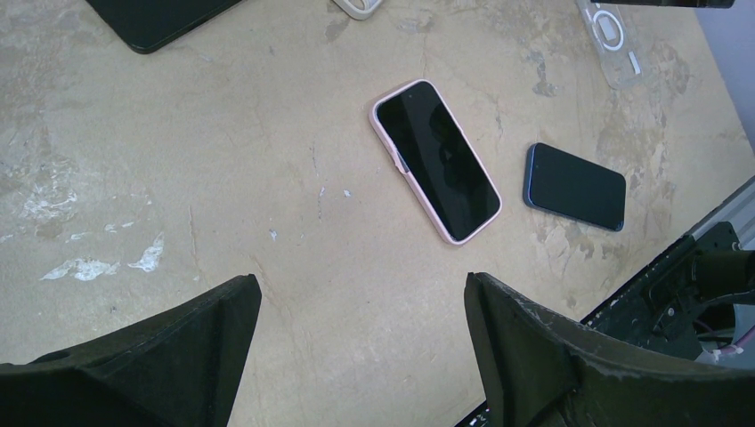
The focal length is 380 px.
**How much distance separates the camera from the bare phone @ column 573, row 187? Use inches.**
It's 16.5 in away.

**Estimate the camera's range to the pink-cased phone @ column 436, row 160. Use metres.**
It's about 0.355 m away.

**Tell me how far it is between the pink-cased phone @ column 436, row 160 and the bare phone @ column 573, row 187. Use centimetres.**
~17.5 cm

